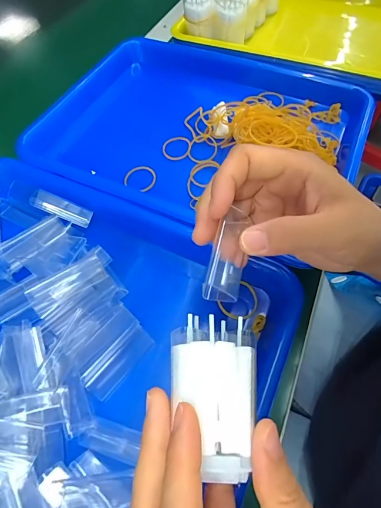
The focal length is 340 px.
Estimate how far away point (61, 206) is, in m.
0.305
